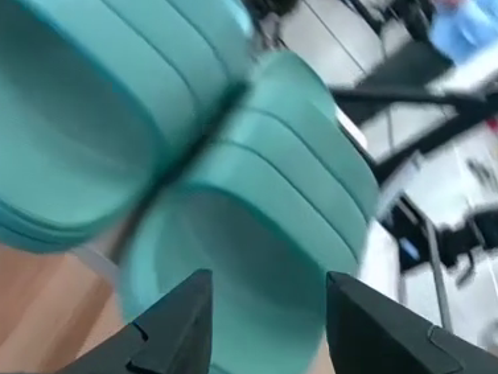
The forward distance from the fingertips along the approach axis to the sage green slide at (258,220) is 5.9cm.
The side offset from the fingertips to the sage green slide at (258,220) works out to 0.2cm to the left.
